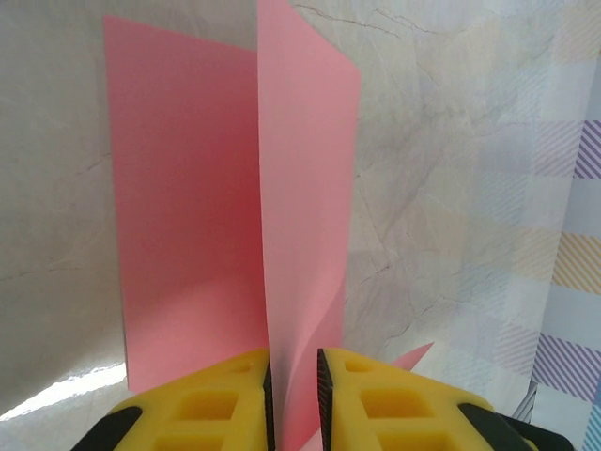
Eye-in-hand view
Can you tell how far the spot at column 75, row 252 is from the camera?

Approximately 87 mm.

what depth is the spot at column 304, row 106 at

Approximately 130 mm.

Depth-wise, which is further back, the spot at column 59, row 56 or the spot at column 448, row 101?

The spot at column 448, row 101.

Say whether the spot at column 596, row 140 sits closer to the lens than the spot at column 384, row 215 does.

No.

